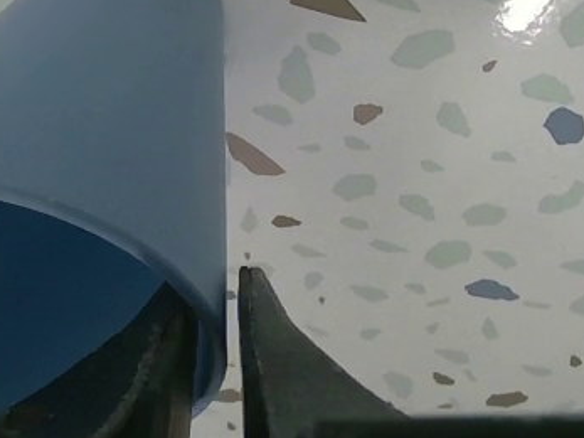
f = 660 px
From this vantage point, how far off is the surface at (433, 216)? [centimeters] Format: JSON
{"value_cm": 26.1}
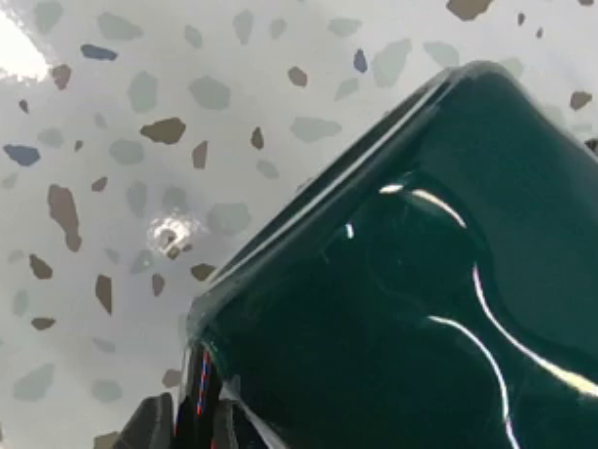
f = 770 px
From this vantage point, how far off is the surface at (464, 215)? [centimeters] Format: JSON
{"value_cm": 12.6}
